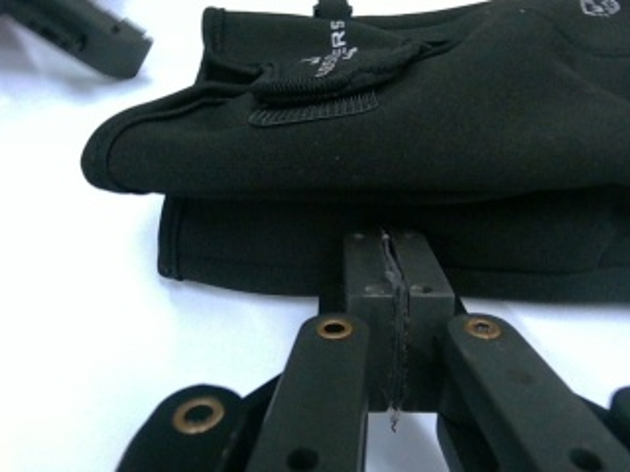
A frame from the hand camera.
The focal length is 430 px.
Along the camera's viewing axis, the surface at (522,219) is 0.093 metres out.
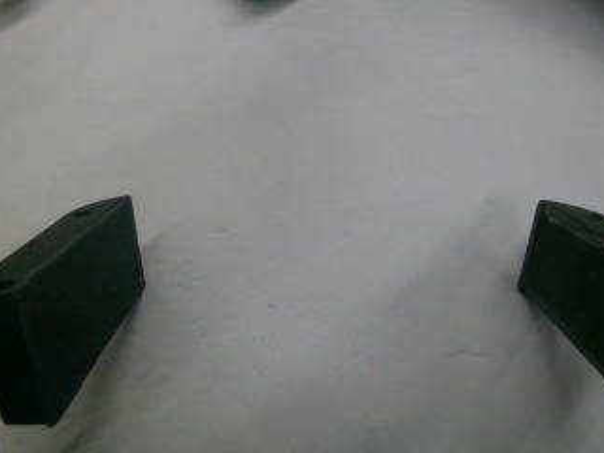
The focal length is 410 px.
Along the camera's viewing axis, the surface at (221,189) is 0.108 metres out.
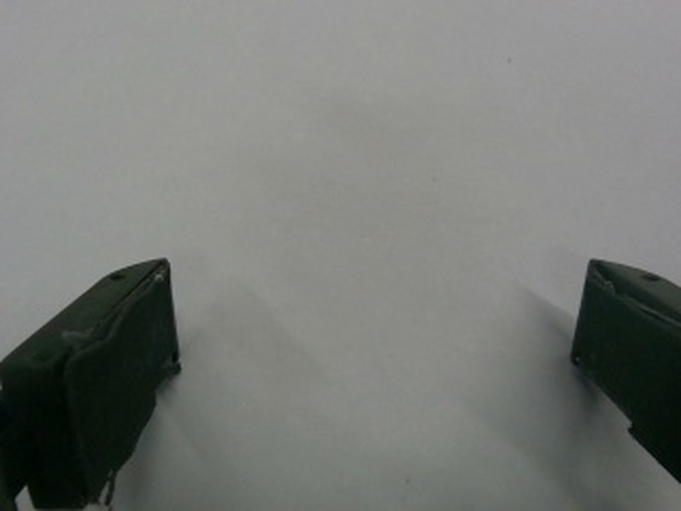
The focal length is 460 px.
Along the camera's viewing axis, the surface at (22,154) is 0.127 metres out.
